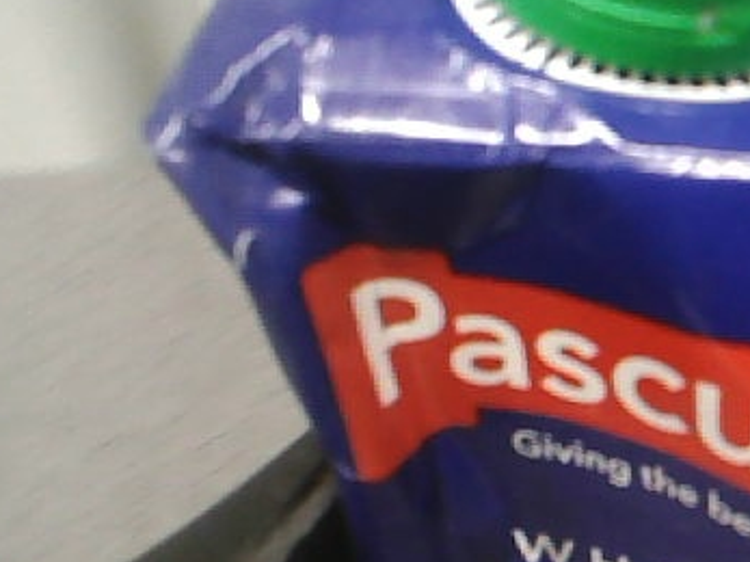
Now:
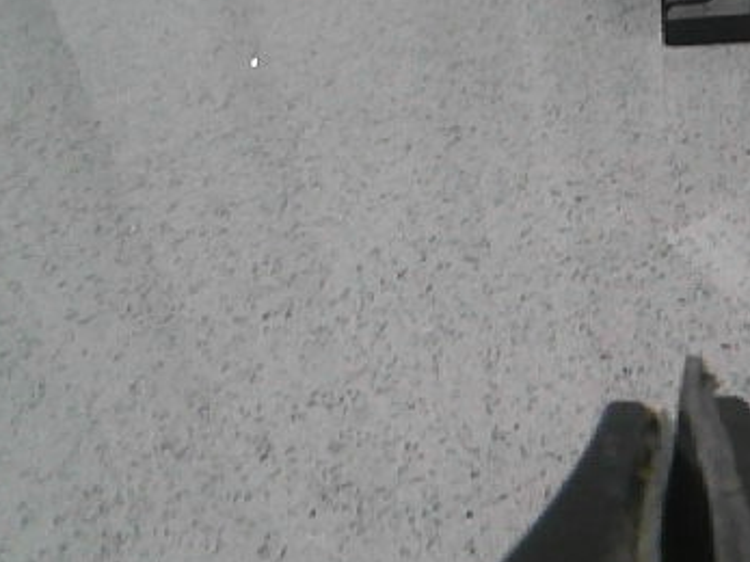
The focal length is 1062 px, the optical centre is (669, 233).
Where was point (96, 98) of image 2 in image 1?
out of view
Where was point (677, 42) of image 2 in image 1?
hidden
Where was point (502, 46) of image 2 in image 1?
[181, 377]
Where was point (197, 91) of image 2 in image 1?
out of view
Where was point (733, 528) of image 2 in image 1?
on the gripper
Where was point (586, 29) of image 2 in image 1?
hidden
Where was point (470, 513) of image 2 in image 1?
out of view
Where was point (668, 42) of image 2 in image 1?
hidden
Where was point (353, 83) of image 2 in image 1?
out of view
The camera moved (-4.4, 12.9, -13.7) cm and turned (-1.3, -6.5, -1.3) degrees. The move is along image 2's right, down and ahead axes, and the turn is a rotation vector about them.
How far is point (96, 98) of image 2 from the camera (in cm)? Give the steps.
Match in image 1: out of view, so can't triangulate
Estimated depth ≈ 48.7 cm
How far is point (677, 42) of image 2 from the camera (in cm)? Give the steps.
Match in image 1: hidden, so can't triangulate
Estimated depth ≈ 51.3 cm
